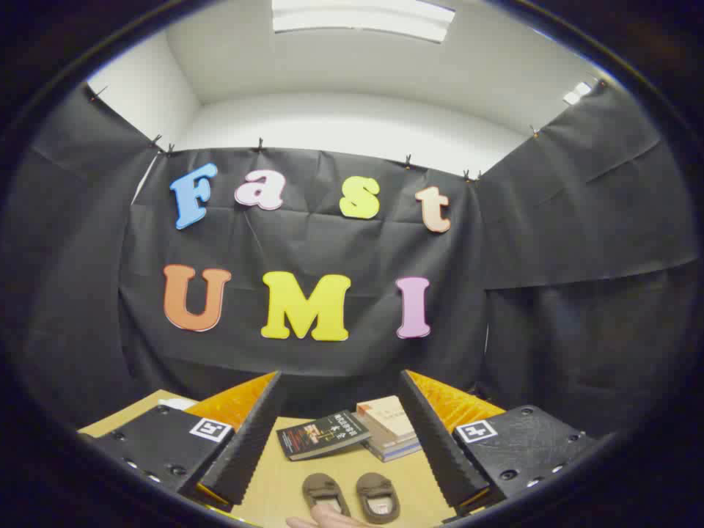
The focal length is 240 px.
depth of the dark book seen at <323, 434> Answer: 520 mm, roughly.
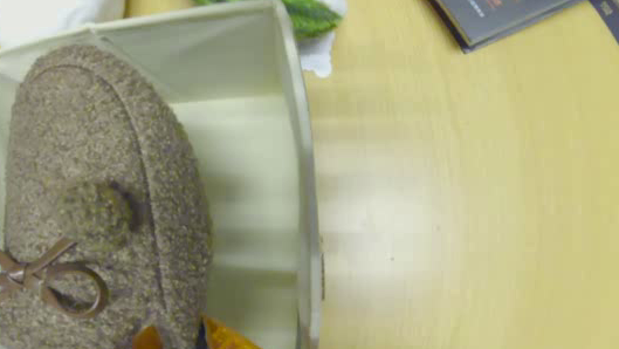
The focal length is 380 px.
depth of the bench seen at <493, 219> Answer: 313 mm, roughly.
